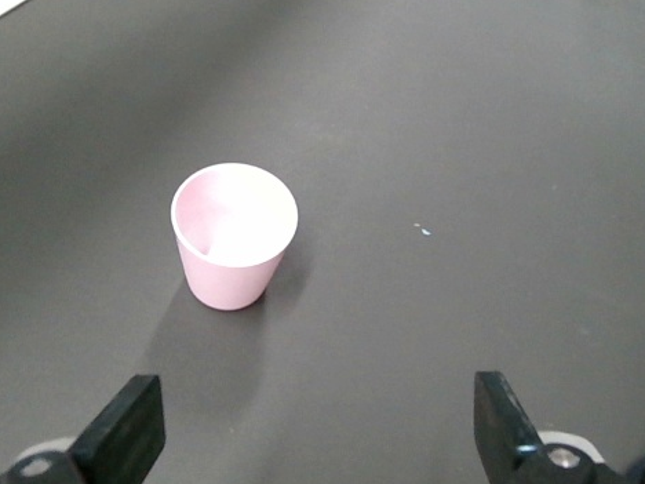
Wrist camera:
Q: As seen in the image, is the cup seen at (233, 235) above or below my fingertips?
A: above
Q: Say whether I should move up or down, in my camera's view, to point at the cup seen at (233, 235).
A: up
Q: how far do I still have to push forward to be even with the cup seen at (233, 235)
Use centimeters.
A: 22.3 cm
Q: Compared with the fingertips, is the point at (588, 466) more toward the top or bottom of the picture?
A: bottom
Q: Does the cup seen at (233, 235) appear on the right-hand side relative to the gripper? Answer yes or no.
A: no
